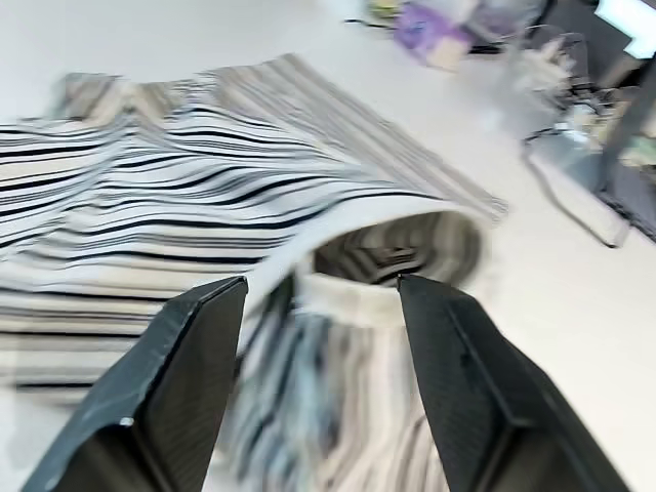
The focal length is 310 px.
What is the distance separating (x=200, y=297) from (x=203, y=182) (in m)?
0.174

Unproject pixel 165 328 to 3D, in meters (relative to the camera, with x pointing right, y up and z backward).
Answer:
(-0.033, -0.013, -0.064)

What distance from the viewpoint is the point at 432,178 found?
354 millimetres

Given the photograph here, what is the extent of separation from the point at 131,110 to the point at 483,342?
0.312m

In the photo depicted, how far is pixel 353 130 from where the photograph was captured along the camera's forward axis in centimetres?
35.9

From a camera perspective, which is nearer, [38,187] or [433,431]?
[433,431]

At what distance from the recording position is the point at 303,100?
0.359m

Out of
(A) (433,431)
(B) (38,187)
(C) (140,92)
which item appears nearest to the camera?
(A) (433,431)

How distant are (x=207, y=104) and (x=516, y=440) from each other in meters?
0.334

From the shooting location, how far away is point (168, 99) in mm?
280

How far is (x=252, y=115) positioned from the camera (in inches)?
12.03

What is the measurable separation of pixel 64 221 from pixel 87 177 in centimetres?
4.1

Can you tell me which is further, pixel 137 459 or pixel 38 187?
pixel 38 187

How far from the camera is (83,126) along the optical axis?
0.235 m

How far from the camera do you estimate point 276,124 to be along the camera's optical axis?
310mm

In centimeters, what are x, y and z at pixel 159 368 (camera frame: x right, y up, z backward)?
(-3.0, -1.9, -5.6)

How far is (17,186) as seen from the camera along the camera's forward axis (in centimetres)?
19.0
